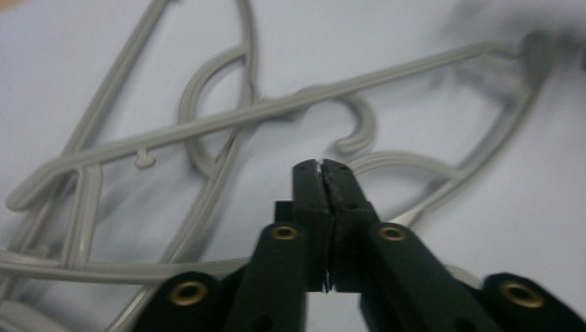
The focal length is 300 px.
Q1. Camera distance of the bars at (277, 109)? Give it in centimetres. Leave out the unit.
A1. 21

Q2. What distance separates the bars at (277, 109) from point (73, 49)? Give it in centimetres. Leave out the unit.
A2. 17

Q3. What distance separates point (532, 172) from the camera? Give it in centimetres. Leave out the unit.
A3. 21

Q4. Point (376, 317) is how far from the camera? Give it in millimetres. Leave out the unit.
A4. 67

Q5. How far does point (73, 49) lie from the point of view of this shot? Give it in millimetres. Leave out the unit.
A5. 237

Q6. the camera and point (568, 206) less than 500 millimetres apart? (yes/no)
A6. Yes

